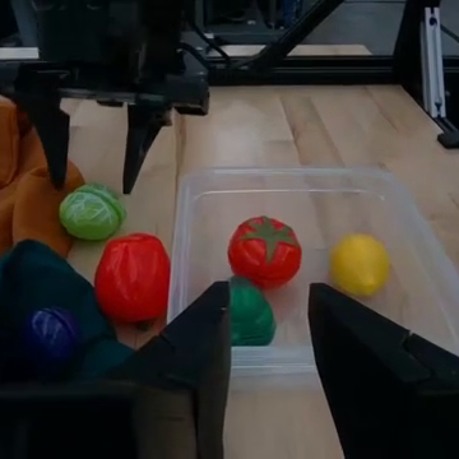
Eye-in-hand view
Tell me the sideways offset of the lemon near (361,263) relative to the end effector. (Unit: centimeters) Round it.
8 right
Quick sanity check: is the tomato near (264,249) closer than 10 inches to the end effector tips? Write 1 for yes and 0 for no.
1
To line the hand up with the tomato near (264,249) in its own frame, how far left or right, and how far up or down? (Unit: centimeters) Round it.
1 right, then 5 down
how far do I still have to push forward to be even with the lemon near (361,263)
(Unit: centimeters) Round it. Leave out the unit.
17
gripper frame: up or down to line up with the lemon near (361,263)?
down
